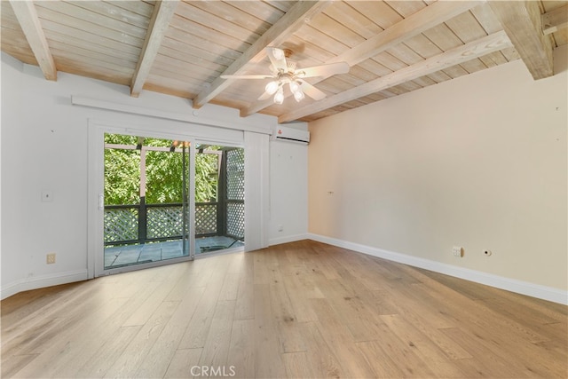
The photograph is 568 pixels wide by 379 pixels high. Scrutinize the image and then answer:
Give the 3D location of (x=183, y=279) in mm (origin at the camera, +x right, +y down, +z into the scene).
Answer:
(-1233, 1098, 2918)

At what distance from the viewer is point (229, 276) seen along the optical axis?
3002mm

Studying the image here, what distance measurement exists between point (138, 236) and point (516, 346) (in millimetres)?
4785

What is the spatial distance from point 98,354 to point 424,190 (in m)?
3.76

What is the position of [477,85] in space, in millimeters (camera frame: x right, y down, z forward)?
(2294, -1234, 2832)

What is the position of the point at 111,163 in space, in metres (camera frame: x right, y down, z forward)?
(-2.43, -0.36, 3.36)

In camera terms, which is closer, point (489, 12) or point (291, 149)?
point (489, 12)

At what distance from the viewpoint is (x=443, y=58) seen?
96.9 inches

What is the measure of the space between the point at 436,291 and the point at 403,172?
65.6 inches

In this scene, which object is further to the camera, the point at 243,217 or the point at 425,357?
the point at 243,217

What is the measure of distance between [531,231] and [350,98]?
2.56 metres

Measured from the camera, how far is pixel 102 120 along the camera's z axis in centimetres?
300

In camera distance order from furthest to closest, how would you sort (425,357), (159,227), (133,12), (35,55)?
1. (159,227)
2. (35,55)
3. (133,12)
4. (425,357)

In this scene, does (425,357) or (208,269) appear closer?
(425,357)

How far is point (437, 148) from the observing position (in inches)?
125

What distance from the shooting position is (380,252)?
379cm

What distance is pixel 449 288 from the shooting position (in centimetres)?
263

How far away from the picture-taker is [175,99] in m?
3.51

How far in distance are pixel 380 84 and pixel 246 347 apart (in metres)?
3.17

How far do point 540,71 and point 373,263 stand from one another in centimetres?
278

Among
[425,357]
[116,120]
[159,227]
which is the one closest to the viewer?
[425,357]

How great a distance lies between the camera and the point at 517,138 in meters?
2.55

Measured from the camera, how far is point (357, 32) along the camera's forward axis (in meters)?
2.12
